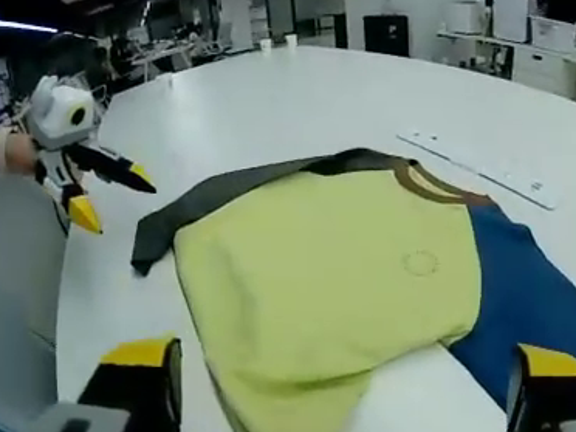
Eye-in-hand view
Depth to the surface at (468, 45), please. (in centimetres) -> In camera coordinates, the surface at (468, 45) has a depth of 230.2 cm.
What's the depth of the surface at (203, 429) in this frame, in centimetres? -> The camera sees the surface at (203, 429) at a depth of 19.2 cm.
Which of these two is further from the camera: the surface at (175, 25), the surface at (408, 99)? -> Comparing how far the surface at (175, 25) and the surface at (408, 99) are from the camera, the farther is the surface at (175, 25).
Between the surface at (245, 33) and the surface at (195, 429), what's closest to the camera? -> For the surface at (245, 33) versus the surface at (195, 429), closer to the camera is the surface at (195, 429).
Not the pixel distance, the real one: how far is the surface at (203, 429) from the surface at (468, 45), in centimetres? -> Between the surface at (203, 429) and the surface at (468, 45), the distance is 316.1 cm.
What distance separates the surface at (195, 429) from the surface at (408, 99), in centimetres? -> A straight line from the surface at (195, 429) to the surface at (408, 99) would be 73.3 cm long.
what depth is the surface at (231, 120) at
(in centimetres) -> The range from the camera to the surface at (231, 120) is 71.7 cm.
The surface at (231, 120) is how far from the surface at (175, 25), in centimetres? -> Between the surface at (175, 25) and the surface at (231, 120), the distance is 540.6 cm.
